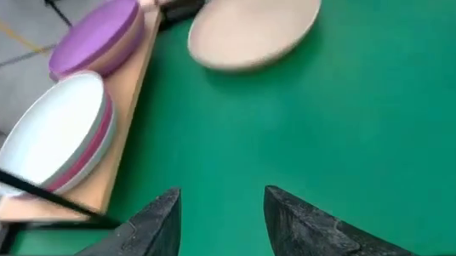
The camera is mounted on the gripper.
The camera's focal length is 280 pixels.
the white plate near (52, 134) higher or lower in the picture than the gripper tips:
higher
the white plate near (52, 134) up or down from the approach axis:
down
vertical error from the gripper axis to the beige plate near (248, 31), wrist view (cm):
up 8.9
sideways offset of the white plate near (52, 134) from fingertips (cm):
left 21.1
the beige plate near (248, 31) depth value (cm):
42.0
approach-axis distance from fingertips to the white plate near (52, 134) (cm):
26.4
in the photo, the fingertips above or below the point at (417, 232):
above
